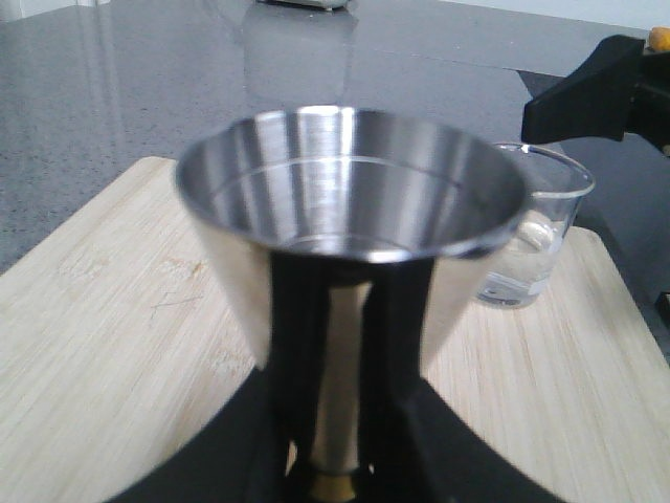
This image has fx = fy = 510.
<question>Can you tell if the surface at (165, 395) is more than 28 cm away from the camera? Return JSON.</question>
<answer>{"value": false}</answer>
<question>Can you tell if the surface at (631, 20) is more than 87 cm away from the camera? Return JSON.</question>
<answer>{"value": true}</answer>
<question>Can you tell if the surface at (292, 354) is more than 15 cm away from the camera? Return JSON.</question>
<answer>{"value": false}</answer>
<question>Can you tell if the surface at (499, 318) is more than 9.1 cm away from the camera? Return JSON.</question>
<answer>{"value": true}</answer>
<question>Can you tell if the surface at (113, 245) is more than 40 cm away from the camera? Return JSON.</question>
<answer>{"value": false}</answer>
